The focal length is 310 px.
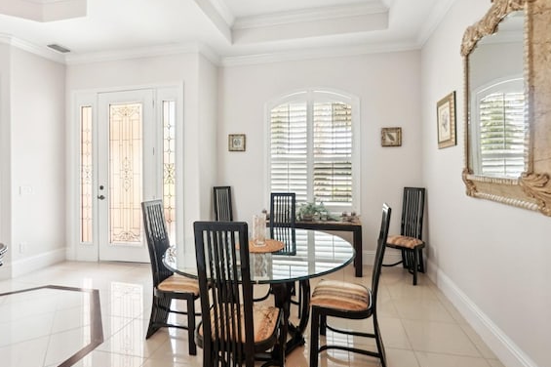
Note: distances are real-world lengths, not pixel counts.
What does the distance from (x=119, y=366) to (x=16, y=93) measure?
380cm

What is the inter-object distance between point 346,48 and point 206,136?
2335 mm

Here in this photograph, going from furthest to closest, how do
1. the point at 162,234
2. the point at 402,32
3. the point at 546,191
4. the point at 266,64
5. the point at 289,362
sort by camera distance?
the point at 266,64, the point at 402,32, the point at 162,234, the point at 289,362, the point at 546,191

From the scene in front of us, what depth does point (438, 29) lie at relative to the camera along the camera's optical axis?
3.52 m

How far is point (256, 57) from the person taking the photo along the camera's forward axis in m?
4.65

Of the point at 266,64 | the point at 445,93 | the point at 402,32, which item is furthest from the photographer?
the point at 266,64

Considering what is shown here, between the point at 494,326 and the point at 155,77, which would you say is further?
the point at 155,77

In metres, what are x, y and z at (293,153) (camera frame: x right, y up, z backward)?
(0.26, 0.44, -4.63)

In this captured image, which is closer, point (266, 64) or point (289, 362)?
point (289, 362)

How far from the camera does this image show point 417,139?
4.30 meters

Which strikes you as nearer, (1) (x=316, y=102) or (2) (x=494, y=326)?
(2) (x=494, y=326)

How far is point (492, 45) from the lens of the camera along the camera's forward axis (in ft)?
7.31

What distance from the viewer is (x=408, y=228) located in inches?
162

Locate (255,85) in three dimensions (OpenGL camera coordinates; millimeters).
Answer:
(-296, 1490, -4728)

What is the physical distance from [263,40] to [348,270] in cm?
327

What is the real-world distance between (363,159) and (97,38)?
392 cm

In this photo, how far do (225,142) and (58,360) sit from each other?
332cm

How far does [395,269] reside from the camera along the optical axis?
422 centimetres

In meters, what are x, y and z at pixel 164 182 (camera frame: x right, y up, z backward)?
(-1.58, 0.02, -4.42)

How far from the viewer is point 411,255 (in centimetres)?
407

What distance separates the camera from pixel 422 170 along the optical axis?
168 inches

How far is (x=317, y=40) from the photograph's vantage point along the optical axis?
412 centimetres

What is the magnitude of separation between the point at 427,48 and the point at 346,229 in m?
2.53
